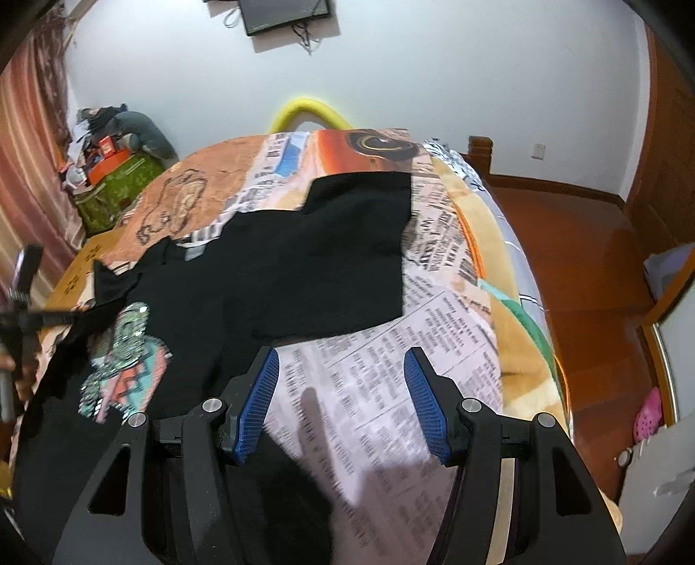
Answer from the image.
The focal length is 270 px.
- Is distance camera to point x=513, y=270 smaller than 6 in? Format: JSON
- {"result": false}
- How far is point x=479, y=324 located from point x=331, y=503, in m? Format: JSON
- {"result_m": 0.141}
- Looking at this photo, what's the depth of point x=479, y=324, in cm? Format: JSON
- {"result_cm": 15.7}
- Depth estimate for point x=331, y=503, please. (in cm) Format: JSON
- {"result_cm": 11.2}
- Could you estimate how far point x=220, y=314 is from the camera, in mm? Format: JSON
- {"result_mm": 183}
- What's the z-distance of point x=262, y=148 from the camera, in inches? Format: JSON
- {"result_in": 21.6}
